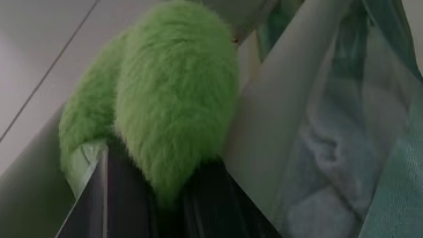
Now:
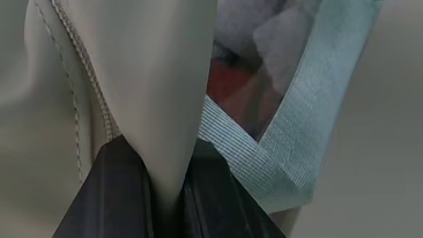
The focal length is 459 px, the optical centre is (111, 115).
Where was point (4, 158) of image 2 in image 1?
out of view
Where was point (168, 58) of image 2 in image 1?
out of view
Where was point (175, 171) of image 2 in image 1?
moved
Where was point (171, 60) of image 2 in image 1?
out of view
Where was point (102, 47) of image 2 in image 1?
out of view
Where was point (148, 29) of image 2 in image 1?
out of view
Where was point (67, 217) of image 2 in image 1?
on the gripper
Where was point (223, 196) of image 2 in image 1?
on the gripper
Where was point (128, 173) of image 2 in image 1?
on the gripper
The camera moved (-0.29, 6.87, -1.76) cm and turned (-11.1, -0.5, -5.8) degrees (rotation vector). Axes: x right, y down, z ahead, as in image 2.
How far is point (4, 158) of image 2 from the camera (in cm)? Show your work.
Match in image 1: out of view, so can't triangulate
Depth ≈ 10.8 cm
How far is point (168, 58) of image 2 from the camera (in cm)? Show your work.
Match in image 1: out of view, so can't triangulate
Depth ≈ 7.5 cm
